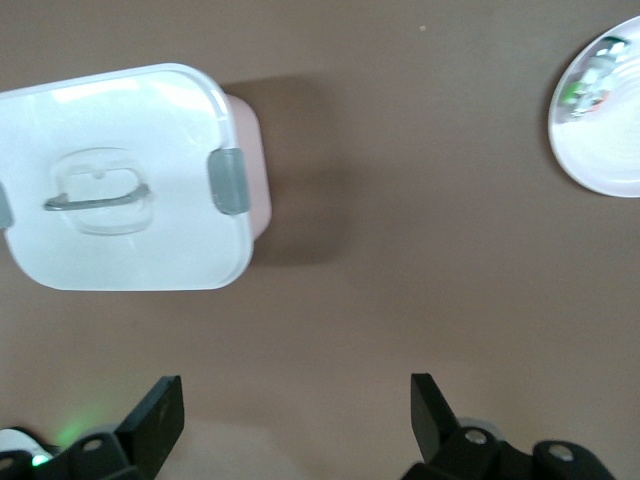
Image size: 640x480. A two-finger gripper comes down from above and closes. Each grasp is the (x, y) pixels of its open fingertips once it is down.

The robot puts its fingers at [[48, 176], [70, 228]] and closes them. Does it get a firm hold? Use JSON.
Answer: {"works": true}

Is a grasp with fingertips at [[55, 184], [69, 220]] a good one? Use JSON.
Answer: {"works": true}

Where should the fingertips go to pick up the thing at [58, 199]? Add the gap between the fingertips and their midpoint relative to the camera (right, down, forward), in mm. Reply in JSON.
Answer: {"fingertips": [[54, 186], [66, 218]], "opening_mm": 38, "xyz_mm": [-304, -45, 445]}

